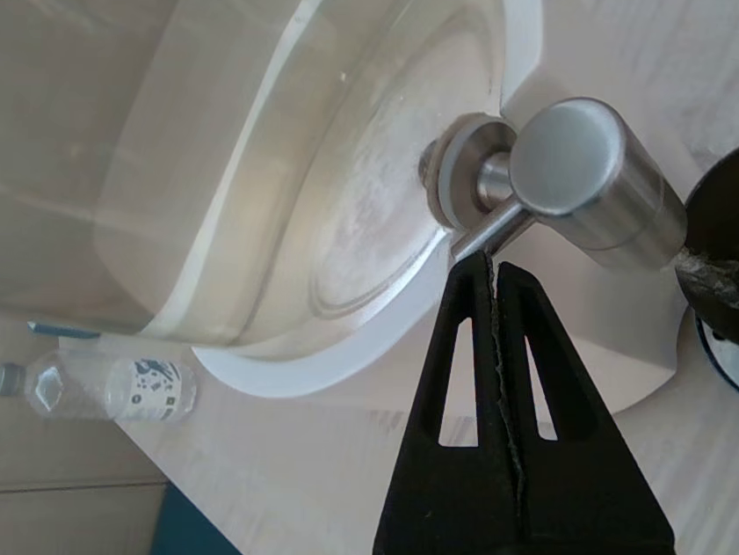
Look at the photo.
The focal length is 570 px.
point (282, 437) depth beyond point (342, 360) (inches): 15
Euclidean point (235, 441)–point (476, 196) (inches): 21
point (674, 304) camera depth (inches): 11
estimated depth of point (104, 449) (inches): 47
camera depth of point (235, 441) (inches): 24
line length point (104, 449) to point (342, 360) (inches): 47
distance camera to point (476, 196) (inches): 5
